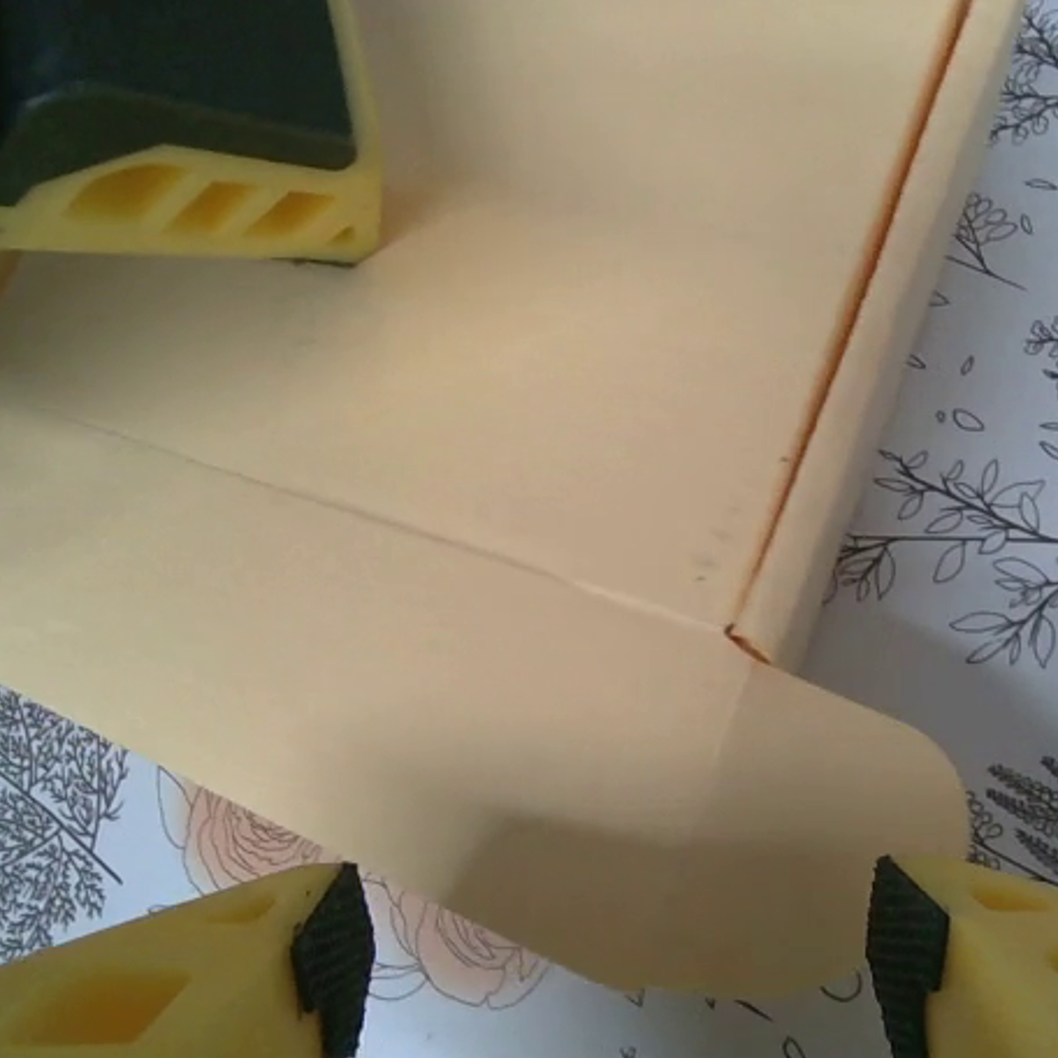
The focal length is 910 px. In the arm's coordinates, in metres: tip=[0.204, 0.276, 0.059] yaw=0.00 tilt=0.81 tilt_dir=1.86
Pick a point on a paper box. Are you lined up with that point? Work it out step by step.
Paper box: at (766, 848)
Going straight down, the gripper lands at: (646, 898)
Offset right in the image: about 0.013 m
Offset up in the image: about 0.005 m
Image right, in the arm's axes = (cos(yaw), sin(yaw)) = (cos(0.00), sin(0.00)) = (1.000, 0.000)
Image up, in the arm's axes = (-sin(yaw), cos(yaw)) = (0.000, 1.000)
Move = offset right * image right + offset up * image up = 0.013 * (1.000, 0.000) + 0.005 * (0.000, 1.000) = (0.013, 0.005) m
New position = tip + move = (0.204, 0.276) + (0.013, 0.005) = (0.217, 0.281) m
Length of the move = sqrt(0.013^2 + 0.005^2) = 0.014 m
Lined up (within 0.02 m)? 0.014 < 0.02, so yes
